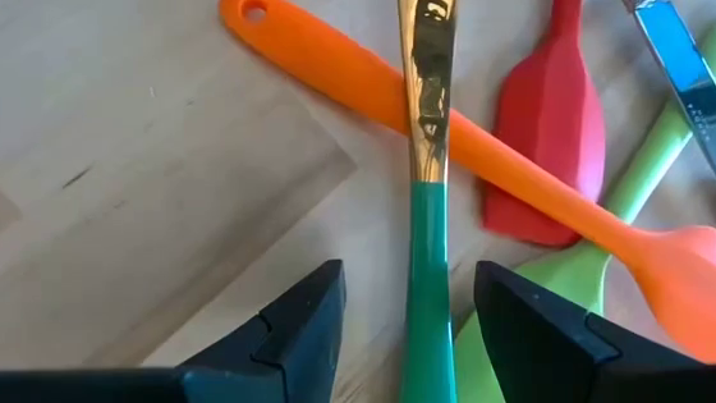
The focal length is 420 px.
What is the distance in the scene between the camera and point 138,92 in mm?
96

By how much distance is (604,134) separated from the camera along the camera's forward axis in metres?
0.124

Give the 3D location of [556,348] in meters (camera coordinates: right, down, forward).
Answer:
(0.033, 0.024, 0.066)

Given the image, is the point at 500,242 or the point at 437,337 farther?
the point at 500,242

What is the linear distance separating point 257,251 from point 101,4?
0.066m

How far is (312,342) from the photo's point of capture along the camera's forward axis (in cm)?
7.2

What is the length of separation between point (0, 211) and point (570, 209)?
0.132 meters

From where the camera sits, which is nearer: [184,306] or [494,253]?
[184,306]

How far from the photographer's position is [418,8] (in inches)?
4.22

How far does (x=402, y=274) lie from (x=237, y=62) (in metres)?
0.067

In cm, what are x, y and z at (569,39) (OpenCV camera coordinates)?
(6.6, -5.1, 12.6)

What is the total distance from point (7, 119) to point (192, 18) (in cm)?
4.4

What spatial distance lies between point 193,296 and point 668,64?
0.534 feet

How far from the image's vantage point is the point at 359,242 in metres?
0.104

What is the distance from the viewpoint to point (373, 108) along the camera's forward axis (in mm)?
106

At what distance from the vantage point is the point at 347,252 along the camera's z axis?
10.2 cm

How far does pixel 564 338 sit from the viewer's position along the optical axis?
0.064 metres

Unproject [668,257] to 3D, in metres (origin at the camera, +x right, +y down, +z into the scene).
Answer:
(0.088, 0.016, 0.112)

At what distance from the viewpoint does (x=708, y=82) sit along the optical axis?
0.135 m

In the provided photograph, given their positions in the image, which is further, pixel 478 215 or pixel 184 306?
pixel 478 215
